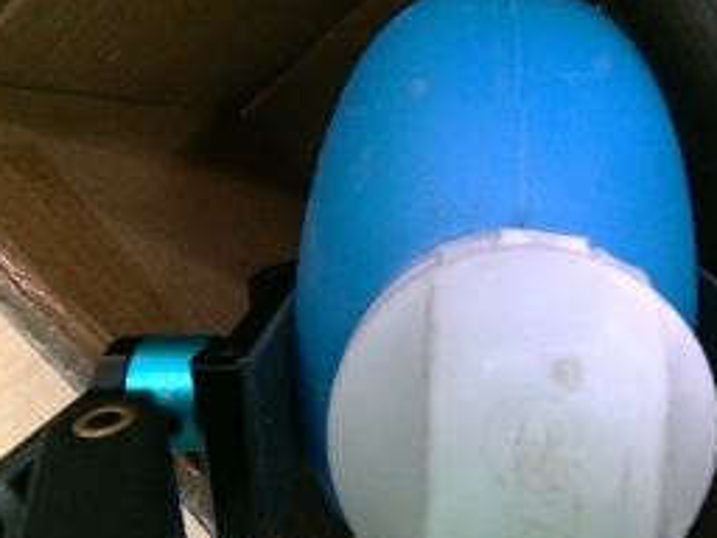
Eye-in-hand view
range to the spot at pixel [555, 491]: 52 millimetres.
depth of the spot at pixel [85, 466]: 65 millimetres.
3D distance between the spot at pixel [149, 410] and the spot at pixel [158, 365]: 7 millimetres.
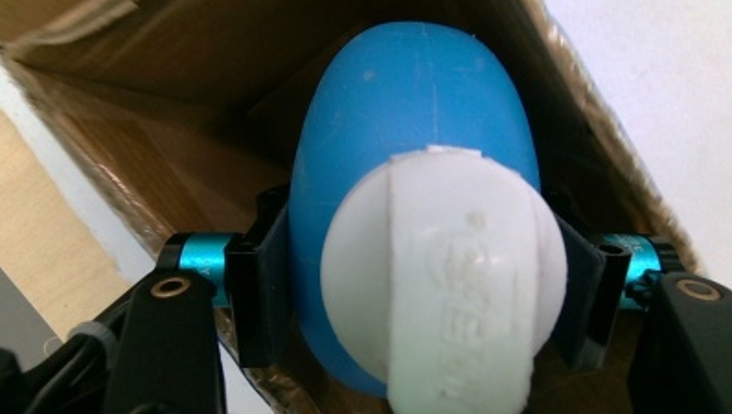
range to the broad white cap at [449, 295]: 55 millimetres.
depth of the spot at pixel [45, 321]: 280 millimetres.
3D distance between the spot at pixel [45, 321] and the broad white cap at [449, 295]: 332 millimetres.
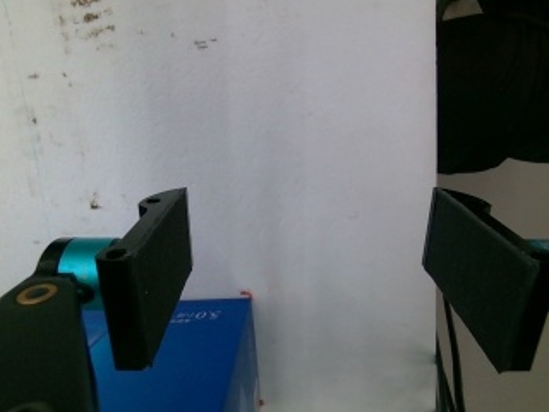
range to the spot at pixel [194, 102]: 270 millimetres.
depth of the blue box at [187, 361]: 215 millimetres.
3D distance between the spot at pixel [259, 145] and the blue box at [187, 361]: 152 millimetres.
